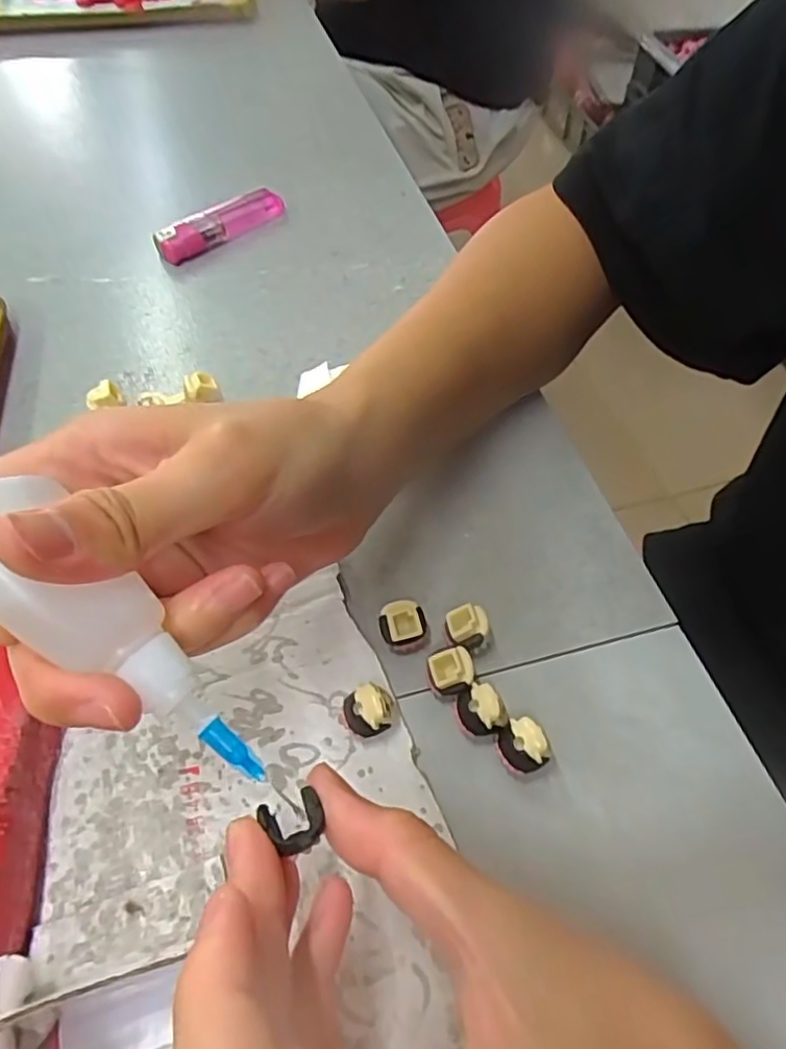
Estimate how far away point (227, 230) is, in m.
0.385
